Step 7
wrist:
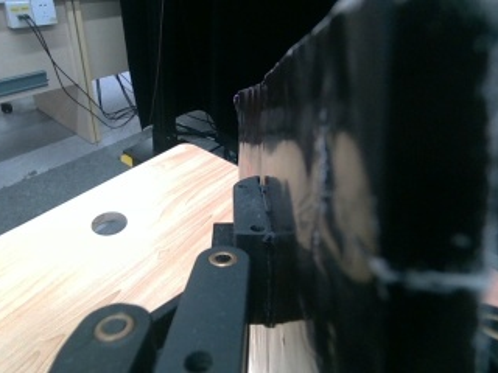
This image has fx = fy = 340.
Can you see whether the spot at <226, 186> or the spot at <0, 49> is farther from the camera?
spot at <0, 49>

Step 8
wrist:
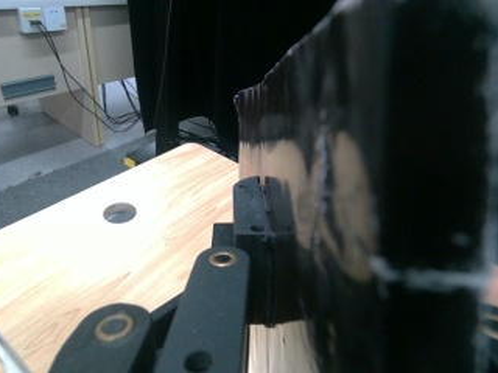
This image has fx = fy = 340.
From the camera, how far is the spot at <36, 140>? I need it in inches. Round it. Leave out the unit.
68

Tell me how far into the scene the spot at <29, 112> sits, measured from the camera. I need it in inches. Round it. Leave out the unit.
76

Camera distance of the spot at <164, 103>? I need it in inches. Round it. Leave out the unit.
61

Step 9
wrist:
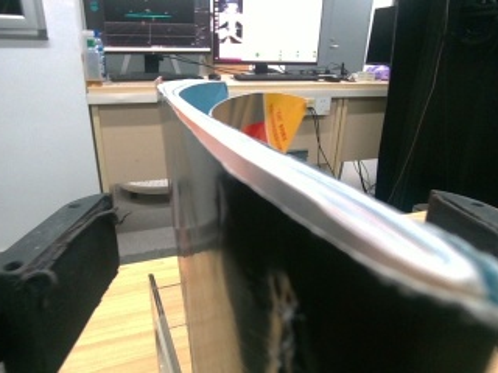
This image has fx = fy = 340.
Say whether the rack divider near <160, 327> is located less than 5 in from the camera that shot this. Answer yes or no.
No.

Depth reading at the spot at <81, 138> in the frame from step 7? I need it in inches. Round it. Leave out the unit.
68

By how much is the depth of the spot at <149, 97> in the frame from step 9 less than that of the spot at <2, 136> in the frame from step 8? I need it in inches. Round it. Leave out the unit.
14

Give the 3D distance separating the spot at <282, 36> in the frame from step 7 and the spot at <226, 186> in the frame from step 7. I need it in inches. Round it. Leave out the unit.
39

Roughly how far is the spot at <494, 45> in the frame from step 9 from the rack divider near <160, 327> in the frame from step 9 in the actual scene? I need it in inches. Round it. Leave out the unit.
66

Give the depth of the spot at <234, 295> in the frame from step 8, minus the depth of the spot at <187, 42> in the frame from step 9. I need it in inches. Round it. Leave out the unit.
-65

